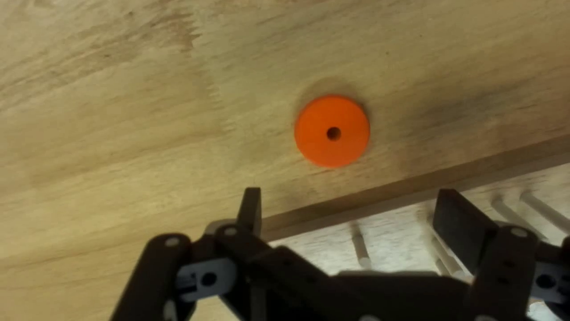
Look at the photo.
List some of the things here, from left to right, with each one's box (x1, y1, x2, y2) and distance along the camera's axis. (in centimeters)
wooden board: [0, 0, 570, 320], 17.4 cm
orange wooden disc: [295, 95, 370, 168], 16.7 cm

